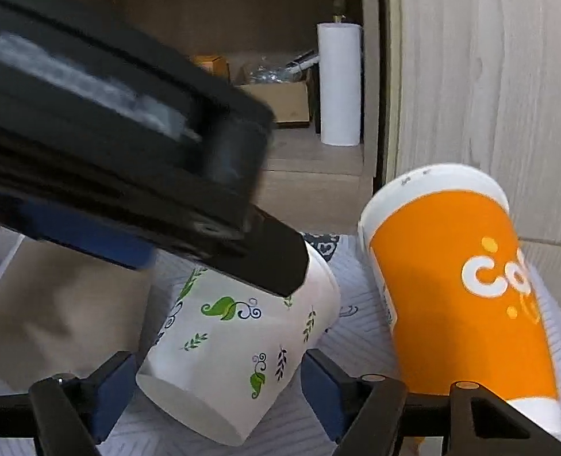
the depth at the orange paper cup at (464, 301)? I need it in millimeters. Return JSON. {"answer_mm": 155}
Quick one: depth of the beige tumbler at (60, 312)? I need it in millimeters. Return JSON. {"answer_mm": 150}
